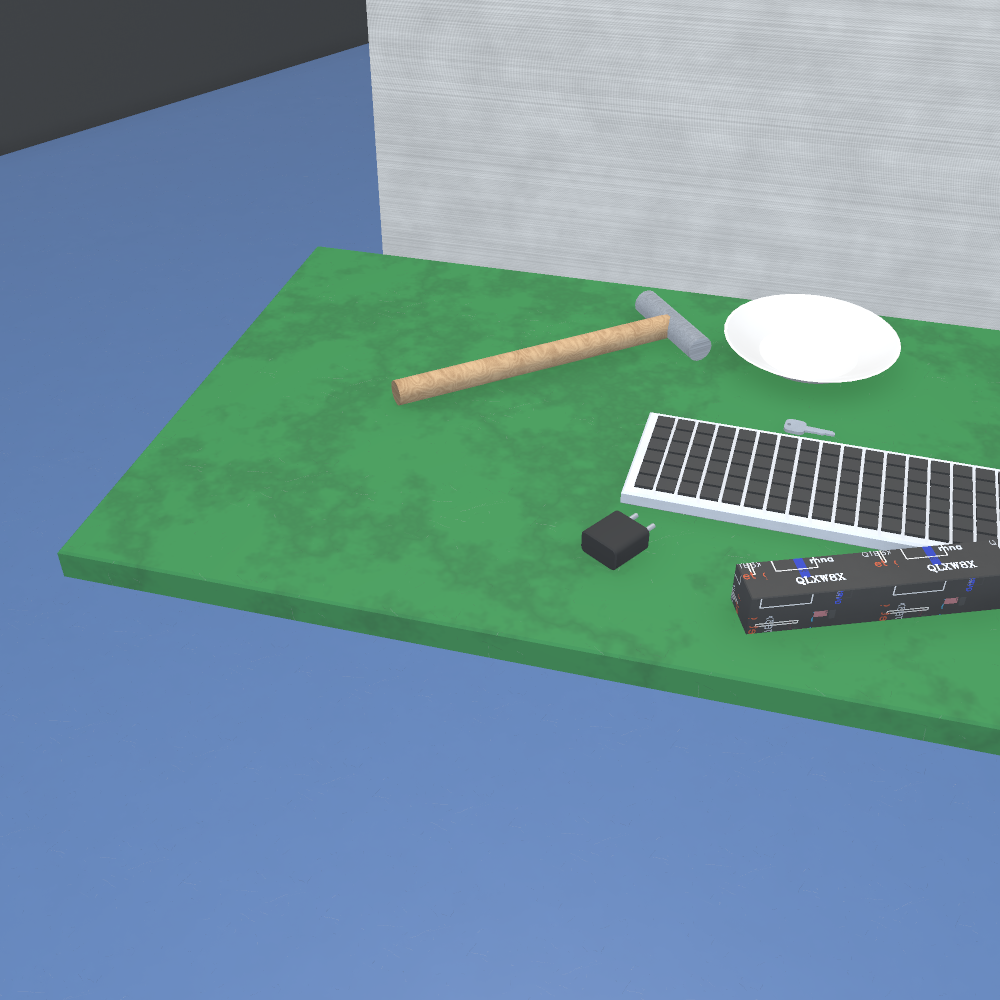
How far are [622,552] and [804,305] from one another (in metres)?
0.467

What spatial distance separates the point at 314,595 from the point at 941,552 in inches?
19.52

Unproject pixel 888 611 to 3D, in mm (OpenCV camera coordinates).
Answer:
(301, 86, 925)

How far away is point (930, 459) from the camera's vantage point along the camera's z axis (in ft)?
3.525

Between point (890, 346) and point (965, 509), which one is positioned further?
point (890, 346)

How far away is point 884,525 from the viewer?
3.270 ft

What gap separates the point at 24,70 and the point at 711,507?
3119 millimetres

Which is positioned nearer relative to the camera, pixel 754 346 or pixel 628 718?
pixel 754 346

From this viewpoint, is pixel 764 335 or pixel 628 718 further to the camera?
pixel 628 718

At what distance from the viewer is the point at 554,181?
1.575 meters

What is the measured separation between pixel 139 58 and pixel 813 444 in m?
3.215

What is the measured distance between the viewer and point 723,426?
3.642 feet

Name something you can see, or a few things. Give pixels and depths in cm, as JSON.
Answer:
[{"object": "keyboard", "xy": [811, 486], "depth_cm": 103.8}, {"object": "box", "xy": [867, 586], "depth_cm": 90.7}]

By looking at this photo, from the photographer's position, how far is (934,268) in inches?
59.59

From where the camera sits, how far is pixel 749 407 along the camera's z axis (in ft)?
3.823

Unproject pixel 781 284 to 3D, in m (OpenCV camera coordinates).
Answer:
(0.372, -0.285, 1.580)

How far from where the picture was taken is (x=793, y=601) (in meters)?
0.904

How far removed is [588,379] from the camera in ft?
3.954
